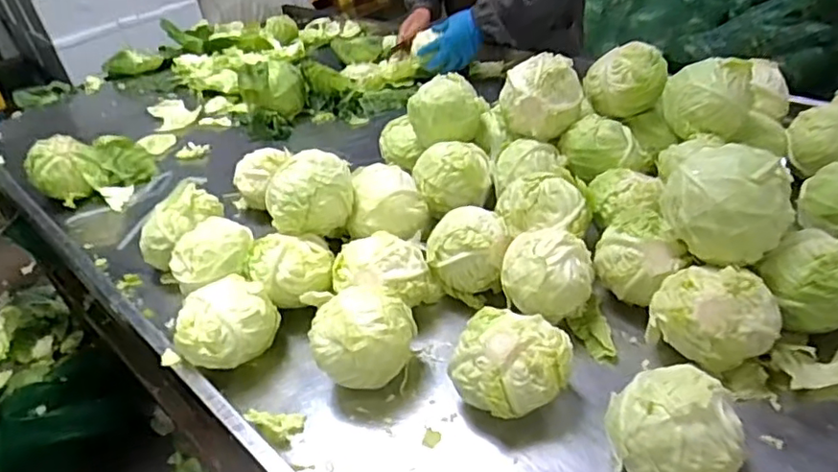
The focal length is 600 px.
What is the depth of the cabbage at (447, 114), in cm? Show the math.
Edges: (406, 108), (489, 108)
Actual size: about 13.6 cm
Apparent size = 489 - 406 = 83 px
Depth = focal length * actual size / apparent size = 600 * 13.6 / 83 = 98.3 cm
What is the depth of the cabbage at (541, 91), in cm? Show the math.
Edges: (544, 52), (544, 141)
Actual size: about 14.3 cm
Apparent size = 141 - 52 = 89 px
Depth = focal length * actual size / apparent size = 600 * 14.3 / 89 = 96.4 cm
